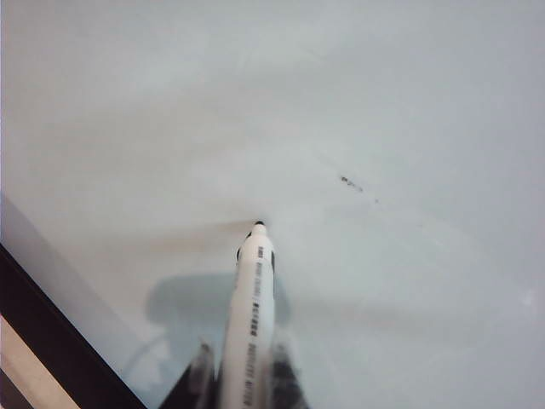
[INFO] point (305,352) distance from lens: 19.8 centimetres.
